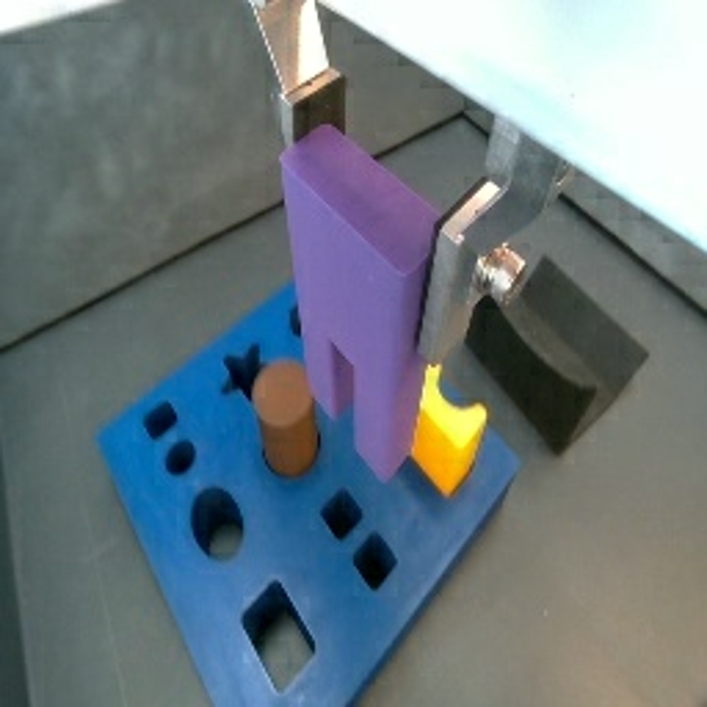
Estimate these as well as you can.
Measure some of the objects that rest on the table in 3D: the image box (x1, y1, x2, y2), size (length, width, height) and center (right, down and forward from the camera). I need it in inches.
- black curved block: [467, 257, 649, 453]; [4.6, 4.4, 2.6]; [7.4, -0.4, 15.7] in

